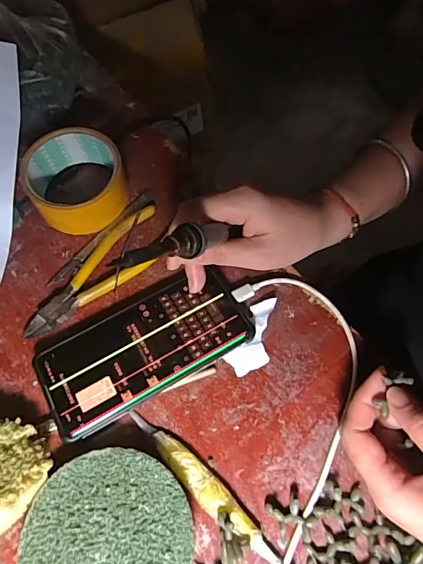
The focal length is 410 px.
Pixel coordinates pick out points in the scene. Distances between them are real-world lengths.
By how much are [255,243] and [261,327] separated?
7.4 cm

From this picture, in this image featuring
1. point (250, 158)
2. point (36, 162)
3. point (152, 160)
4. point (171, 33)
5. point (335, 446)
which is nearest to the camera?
point (335, 446)

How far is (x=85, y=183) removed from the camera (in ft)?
1.34

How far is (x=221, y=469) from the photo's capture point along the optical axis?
299 mm

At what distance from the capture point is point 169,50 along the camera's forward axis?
702 mm

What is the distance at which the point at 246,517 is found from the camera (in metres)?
0.28

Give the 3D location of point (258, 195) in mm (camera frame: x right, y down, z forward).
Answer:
(33, -62, 295)

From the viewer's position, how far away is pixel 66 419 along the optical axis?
0.30 m

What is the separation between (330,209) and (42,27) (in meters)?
0.34

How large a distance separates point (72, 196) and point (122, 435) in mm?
228

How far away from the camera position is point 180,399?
32.1 centimetres

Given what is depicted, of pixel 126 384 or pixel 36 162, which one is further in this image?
pixel 36 162

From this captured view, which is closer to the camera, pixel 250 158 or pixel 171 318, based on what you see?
pixel 171 318

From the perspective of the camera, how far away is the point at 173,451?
0.30 metres

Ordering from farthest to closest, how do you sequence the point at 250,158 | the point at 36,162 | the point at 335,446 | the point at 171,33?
the point at 250,158 > the point at 171,33 > the point at 36,162 > the point at 335,446

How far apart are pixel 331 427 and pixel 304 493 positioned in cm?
5.0

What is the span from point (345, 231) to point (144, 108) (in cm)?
25.9

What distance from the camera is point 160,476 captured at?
0.900 ft

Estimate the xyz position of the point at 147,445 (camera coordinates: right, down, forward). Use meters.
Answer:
(-0.047, 0.120, 0.304)

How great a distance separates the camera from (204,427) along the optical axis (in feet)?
1.02

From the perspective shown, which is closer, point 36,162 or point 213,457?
point 213,457

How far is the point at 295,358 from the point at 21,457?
209mm

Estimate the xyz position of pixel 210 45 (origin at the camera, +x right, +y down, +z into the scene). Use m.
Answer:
(-0.005, -0.865, 1.509)
